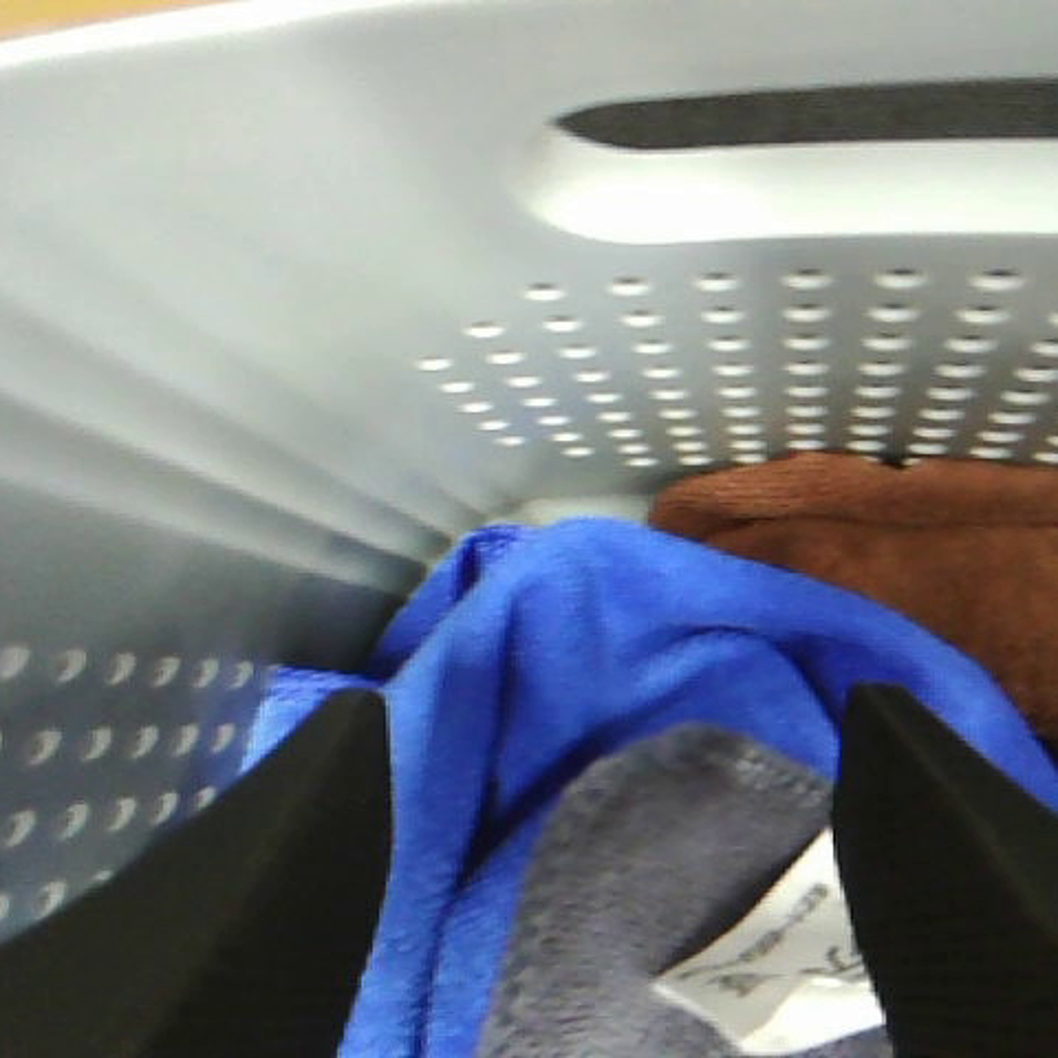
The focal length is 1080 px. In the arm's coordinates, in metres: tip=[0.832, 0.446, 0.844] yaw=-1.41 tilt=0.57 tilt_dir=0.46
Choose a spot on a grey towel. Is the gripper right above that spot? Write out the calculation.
Grey towel: at (613, 893)
Where the gripper would land: (642, 750)
Error right in the picture ≈ -0.003 m
Error up in the picture ≈ -0.017 m
Picture right, in the arm's axes = (cos(yaw), sin(yaw)) = (cos(-1.41), sin(-1.41)) = (0.160, -0.987)
Picture up, in the arm's axes = (-sin(yaw), cos(yaw)) = (0.987, 0.160)
Move = error right · picture right + error up · picture up = -0.003 · (0.160, -0.987) + (-0.017) · (0.987, 0.160) = (-0.017, 0.000) m
Target = tip + move = (0.832, 0.446) + (-0.017, 0.000) = (0.815, 0.446) m
Distance to move = √((-0.017)² + 0.000²) = 0.017 m
Lined up (within 0.02 m)? 0.017 < 0.02, so yes
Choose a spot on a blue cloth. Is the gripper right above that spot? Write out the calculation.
Blue cloth: at (571, 640)
Where the gripper would land: (642, 750)
Error right in the picture ≈ -0.011 m
Error up in the picture ≈ 0.015 m
Picture right, in the arm's axes = (cos(yaw), sin(yaw)) = (cos(-1.41), sin(-1.41)) = (0.160, -0.987)
Picture up, in the arm's axes = (-sin(yaw), cos(yaw)) = (0.987, 0.160)
Move = error right · picture right + error up · picture up = -0.011 · (0.160, -0.987) + 0.015 · (0.987, 0.160) = (0.013, 0.013) m
Target = tip + move = (0.832, 0.446) + (0.013, 0.013) = (0.845, 0.459) m
Distance to move = √(0.013² + 0.013²) = 0.018 m
Lined up (within 0.02 m)? 0.018 < 0.02, so yes
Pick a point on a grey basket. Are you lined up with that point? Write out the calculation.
Grey basket: at (241, 289)
Where the gripper would land: (642, 750)
Error right in the picture ≈ -0.039 m
Error up in the picture ≈ 0.052 m
Picture right, in the arm's axes = (cos(yaw), sin(yaw)) = (cos(-1.41), sin(-1.41)) = (0.160, -0.987)
Picture up, in the arm's axes = (-sin(yaw), cos(yaw)) = (0.987, 0.160)
Move = error right · picture right + error up · picture up = -0.039 · (0.160, -0.987) + 0.052 · (0.987, 0.160) = (0.045, 0.047) m
Target = tip + move = (0.832, 0.446) + (0.045, 0.047) = (0.877, 0.493) m
Distance to move = √(0.045² + 0.047²) = 0.065 m
Lined up (within 0.02 m)? 0.065 ≥ 0.02, so no
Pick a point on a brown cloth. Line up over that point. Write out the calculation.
Brown cloth: at (1054, 620)
Where the gripper would land: (642, 750)
Error right in the picture ≈ 0.062 m
Error up in the picture ≈ 0.020 m
Picture right, in the arm's axes = (cos(yaw), sin(yaw)) = (cos(-1.41), sin(-1.41)) = (0.160, -0.987)
Picture up, in the arm's axes = (-sin(yaw), cos(yaw)) = (0.987, 0.160)
Move = error right · picture right + error up · picture up = 0.062 · (0.160, -0.987) + 0.020 · (0.987, 0.160) = (0.030, -0.058) m
Target = tip + move = (0.832, 0.446) + (0.030, -0.058) = (0.862, 0.388) m
Distance to move = √(0.030² + (-0.058)²) = 0.065 m
Already lined up (within 0.02 m)? 0.065 ≥ 0.02, so no
